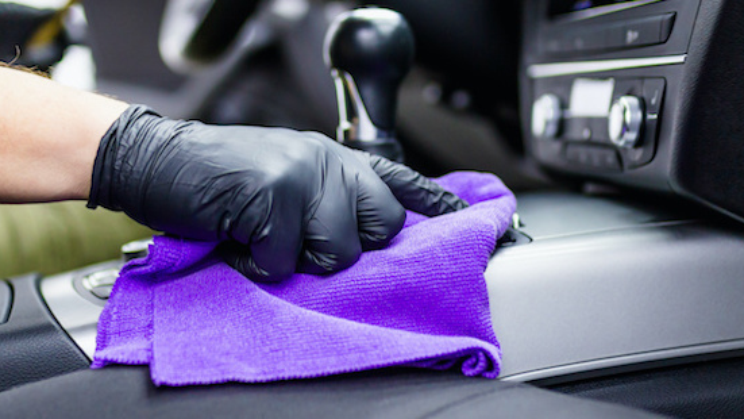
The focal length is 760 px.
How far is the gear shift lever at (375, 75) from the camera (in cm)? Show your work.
Opposite edges: (376, 6), (360, 150)
True span ~ 12.4 cm
Span in pixels = sqrt((376 - 360)**2 + (150 - 6)**2) = 145 px
Depth = focal length * true span / span in pixels = 760 * 12.4 / 145 = 65.0 cm
